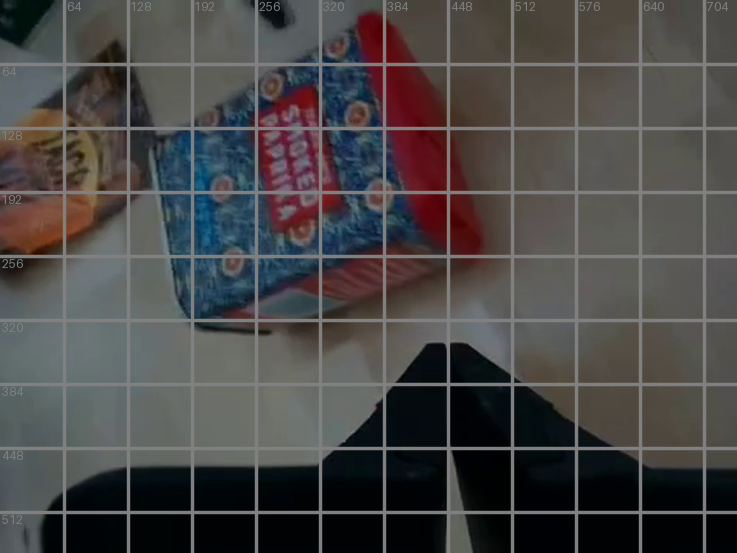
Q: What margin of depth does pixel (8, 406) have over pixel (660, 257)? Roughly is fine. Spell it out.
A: Eleven centimetres
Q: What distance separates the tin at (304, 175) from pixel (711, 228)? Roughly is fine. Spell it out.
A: Eleven centimetres
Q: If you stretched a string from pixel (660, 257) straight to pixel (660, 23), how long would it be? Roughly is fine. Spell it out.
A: Seven centimetres
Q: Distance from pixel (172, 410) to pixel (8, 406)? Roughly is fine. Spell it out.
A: Ten centimetres
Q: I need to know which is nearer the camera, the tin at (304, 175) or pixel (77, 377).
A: The tin at (304, 175)
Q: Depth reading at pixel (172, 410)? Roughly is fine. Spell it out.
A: Twenty centimetres
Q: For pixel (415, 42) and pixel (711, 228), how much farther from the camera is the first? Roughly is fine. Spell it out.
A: Five centimetres
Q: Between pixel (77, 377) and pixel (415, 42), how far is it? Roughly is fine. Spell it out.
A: Twenty centimetres
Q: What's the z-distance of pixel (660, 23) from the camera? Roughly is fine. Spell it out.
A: Fourteen centimetres
